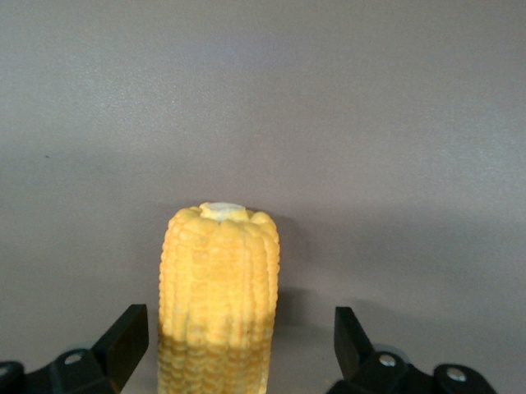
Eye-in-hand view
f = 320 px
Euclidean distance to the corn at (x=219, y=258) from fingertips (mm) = 58
